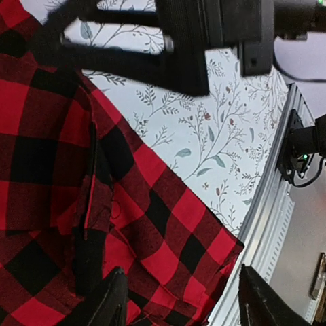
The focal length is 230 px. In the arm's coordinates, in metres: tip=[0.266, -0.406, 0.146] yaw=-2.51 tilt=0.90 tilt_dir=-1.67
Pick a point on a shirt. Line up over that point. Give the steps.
Shirt: at (36, 170)
Spot straight below the gripper: (89, 235)
Error right in the picture ≈ -0.051 m
Error up in the picture ≈ 0.055 m
Picture right, in the arm's axes = (cos(yaw), sin(yaw)) = (cos(-2.51), sin(-2.51)) = (-0.807, -0.590)
Picture up, in the arm's axes = (-sin(yaw), cos(yaw)) = (0.590, -0.807)
Move = error right × picture right + error up × picture up = -0.051 × (-0.807, -0.590) + 0.055 × (0.590, -0.807) = (0.074, -0.014) m
Target = tip + move = (0.266, -0.406) + (0.074, -0.014) = (0.340, -0.420) m
Length of the move = √(0.074² + (-0.014)²) = 0.075 m
Lined up before the move (within 0.02 m)? 0.075 ≥ 0.02, so no
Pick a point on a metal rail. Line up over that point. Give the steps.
Metal rail: at (273, 225)
Spot straight below the gripper: (89, 235)
Error right in the picture ≈ 0.342 m
Error up in the picture ≈ -0.016 m, ignoring height (the point only appears above the landing spot because of the viewpoint)
Picture right, in the arm's axes = (cos(yaw), sin(yaw)) = (cos(-2.51), sin(-2.51)) = (-0.807, -0.590)
Picture up, in the arm's axes = (-sin(yaw), cos(yaw)) = (0.590, -0.807)
Move = error right × picture right + error up × picture up = 0.342 × (-0.807, -0.590) + (-0.016) × (0.590, -0.807) = (-0.285, -0.189) m
Target = tip + move = (0.266, -0.406) + (-0.285, -0.189) = (-0.019, -0.595) m
Length of the move = √((-0.285)² + (-0.189)²) = 0.342 m
Lined up before the move (within 0.02 m)? 0.342 ≥ 0.02, so no
